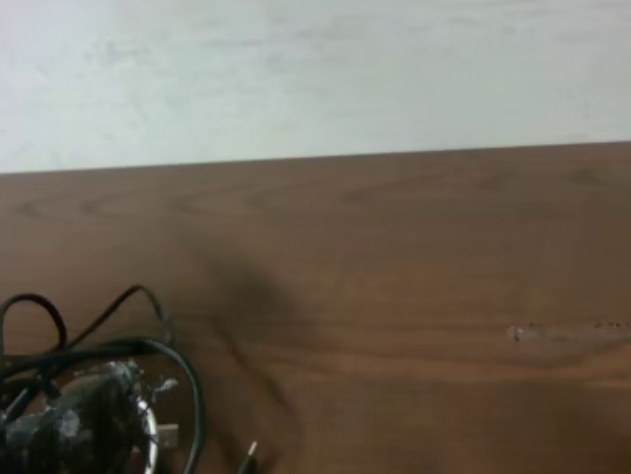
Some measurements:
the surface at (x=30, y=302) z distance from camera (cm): 48.4
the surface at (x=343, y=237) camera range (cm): 48.1
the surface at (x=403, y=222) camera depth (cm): 48.5
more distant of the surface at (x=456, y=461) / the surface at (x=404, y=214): surface at (x=404, y=214)
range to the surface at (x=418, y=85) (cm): 57.5
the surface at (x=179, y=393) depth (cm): 35.6
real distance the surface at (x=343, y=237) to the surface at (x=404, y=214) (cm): 6.4
